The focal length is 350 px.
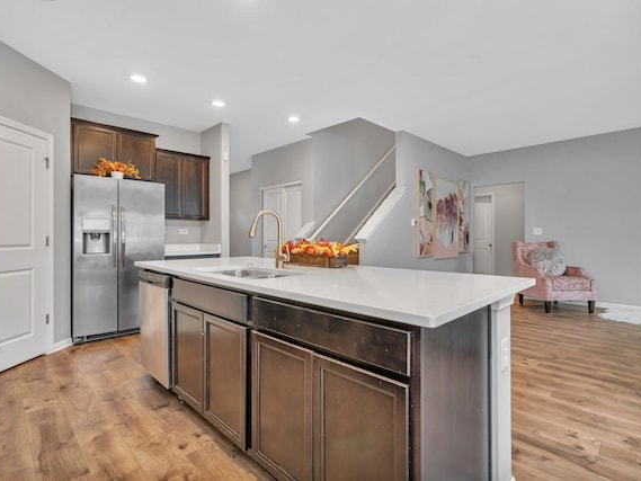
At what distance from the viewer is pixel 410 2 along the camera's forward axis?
233cm

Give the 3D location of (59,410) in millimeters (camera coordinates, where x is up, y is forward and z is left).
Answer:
(-1081, 2165, 1663)

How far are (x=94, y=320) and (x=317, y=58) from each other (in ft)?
11.3

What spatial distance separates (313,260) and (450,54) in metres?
2.15

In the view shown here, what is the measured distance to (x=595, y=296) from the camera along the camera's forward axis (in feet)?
16.6

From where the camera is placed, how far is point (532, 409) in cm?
228

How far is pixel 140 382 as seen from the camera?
260 centimetres

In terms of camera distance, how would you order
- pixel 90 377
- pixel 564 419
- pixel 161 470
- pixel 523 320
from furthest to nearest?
pixel 523 320 → pixel 90 377 → pixel 564 419 → pixel 161 470

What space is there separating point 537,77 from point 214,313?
3683 millimetres

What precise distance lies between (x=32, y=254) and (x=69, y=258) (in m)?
0.43

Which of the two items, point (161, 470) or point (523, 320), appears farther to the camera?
point (523, 320)

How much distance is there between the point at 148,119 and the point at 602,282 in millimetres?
7058

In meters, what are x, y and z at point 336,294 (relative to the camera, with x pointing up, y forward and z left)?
(-0.20, 1.29, -0.06)

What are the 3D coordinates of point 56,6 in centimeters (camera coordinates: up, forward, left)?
(159, 231, 179)

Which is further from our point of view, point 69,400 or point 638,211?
point 638,211

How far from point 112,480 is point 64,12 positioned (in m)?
2.93

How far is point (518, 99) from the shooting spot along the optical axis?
3.97 m

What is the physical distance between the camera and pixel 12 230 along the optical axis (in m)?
2.89

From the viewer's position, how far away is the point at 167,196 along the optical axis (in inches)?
184

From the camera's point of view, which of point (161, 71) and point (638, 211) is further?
point (638, 211)

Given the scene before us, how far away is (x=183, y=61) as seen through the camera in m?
3.07

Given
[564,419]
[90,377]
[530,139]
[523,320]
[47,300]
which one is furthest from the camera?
[530,139]

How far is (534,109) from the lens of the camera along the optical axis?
4.30 m
